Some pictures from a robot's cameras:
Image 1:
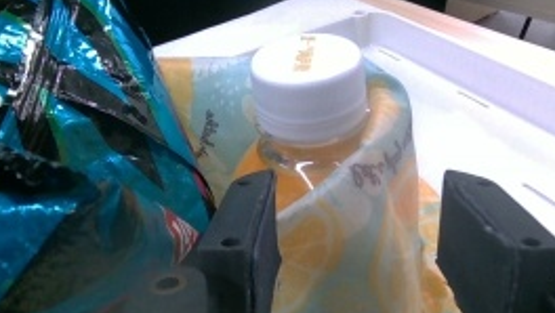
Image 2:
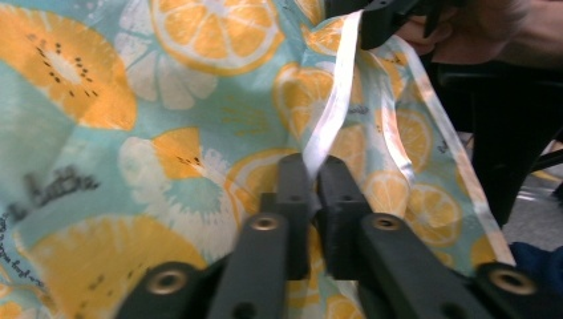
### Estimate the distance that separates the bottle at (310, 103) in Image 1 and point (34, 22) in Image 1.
Point (34, 22) in Image 1 lies at a distance from the bottle at (310, 103) in Image 1 of about 3.0 inches.

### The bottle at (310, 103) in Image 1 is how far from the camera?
The camera sees the bottle at (310, 103) in Image 1 at a depth of 4.0 inches.

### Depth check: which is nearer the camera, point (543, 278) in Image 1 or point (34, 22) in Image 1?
In the depth comparison of point (543, 278) in Image 1 and point (34, 22) in Image 1, the closer one is point (543, 278) in Image 1.

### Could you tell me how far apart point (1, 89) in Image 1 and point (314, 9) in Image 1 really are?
Point (314, 9) in Image 1 lies at a distance from point (1, 89) in Image 1 of about 21.0 inches.

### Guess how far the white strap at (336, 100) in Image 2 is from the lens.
The white strap at (336, 100) in Image 2 is at a depth of 4.8 inches.

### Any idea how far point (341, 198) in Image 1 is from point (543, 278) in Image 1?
The real-world distance between point (341, 198) in Image 1 and point (543, 278) in Image 1 is approximately 1.7 inches.

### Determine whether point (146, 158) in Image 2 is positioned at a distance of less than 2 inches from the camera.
No

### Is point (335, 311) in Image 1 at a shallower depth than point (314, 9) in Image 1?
Yes

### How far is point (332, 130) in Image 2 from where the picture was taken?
The camera sees point (332, 130) in Image 2 at a depth of 4.6 inches.

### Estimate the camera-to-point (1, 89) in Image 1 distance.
The depth of point (1, 89) in Image 1 is 4.3 inches.

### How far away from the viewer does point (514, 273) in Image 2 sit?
Along the camera's viewing axis, point (514, 273) in Image 2 is 2.2 inches out.

